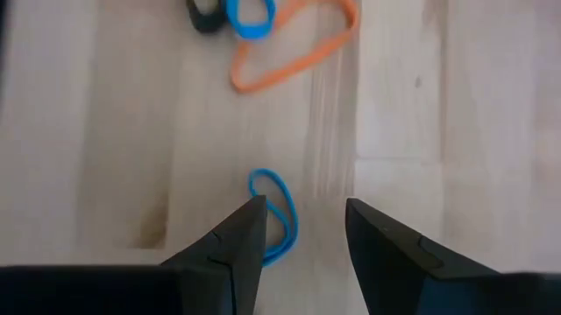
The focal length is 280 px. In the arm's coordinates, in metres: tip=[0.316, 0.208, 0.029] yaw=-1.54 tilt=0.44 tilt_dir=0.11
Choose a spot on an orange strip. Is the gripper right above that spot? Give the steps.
Orange strip: at (331, 44)
Spot straight below the gripper: (306, 200)
Offset right in the picture: about 0.015 m
Offset up in the picture: about 0.082 m
Picture right, in the arm's axes = (cos(yaw), sin(yaw)) = (cos(-1.54), sin(-1.54)) = (0.031, -1.000)
Picture up, in the arm's axes = (-sin(yaw), cos(yaw)) = (1.000, 0.031)
Move = offset right * picture right + offset up * picture up = 0.015 * (0.031, -1.000) + 0.082 * (1.000, 0.031) = (0.082, -0.012) m
New position = tip + move = (0.316, 0.208) + (0.082, -0.012) = (0.398, 0.196) m
Distance to move = sqrt(0.082^2 + (-0.012)^2) = 0.083 m
Lined up (within 0.02 m)? 0.083 >= 0.02, so no
